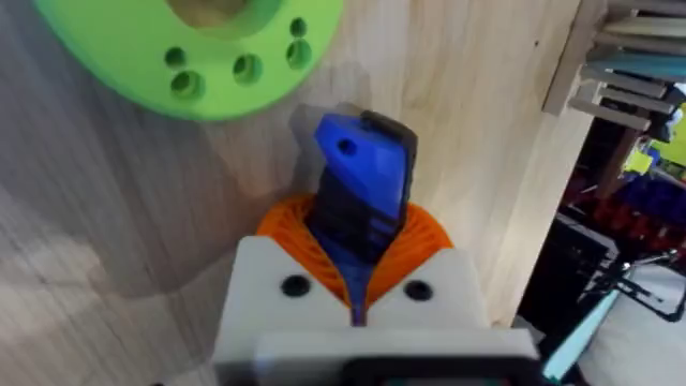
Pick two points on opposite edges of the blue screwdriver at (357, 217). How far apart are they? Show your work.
Actual size ≈ 4.4 cm
Opposite edges: (309, 210), (403, 224)
Apparent size = √((403 − 309)² + (224 − 210)²) = 95 px
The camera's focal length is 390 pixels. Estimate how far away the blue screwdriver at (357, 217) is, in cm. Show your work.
Depth = focal length × actual size ÷ apparent size = 390 × 4.4 ÷ 95 = 18.1 cm
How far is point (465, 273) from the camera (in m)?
0.138
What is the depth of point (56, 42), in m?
0.106
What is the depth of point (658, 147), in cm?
111.6
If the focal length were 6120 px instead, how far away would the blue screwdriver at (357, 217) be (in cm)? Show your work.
Depth = focal length × actual size ÷ apparent size = 6120 × 4.4 ÷ 95 = 283.5 cm
